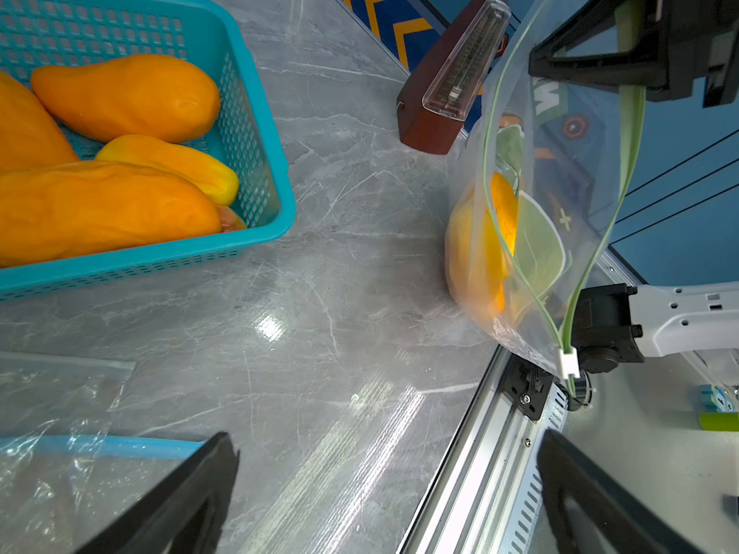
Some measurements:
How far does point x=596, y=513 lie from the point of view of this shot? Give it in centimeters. The camera is 6.9 cm from point x=596, y=513.
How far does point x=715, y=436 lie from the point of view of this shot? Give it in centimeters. The camera is 54.6 cm from point x=715, y=436.
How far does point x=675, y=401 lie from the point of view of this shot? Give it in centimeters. The camera is 53.9 cm from point x=675, y=401.
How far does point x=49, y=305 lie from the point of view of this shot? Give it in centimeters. The camera is 28.9 cm from point x=49, y=305.
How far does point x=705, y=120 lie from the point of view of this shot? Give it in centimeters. The camera is 41.7 cm from point x=705, y=120.
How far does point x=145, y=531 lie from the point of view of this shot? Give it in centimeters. The camera is 6.4 cm from point x=145, y=531.
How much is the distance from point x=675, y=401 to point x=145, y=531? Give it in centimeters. Estimated: 78.8 cm.
